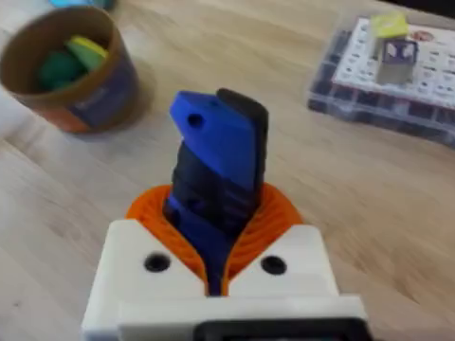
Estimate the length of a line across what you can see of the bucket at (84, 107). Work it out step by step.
Physical size ~ 12.4 cm
Edge pixels: (17, 100), (124, 46)
Apparent size = sqrt((124 - 17)**2 + (100 - 46)**2) = 120 px
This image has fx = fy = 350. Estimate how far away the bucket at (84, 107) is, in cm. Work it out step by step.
Distance from the camera = focal length * physical size / apparent size = 350 * 12.4 / 120 = 36.2 cm
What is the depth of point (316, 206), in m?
0.34
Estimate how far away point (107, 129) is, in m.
0.42
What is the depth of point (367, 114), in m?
0.34
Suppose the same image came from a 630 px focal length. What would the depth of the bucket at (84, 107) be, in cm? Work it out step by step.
Distance from the camera = focal length * physical size / apparent size = 630 * 12.4 / 120 = 65.1 cm
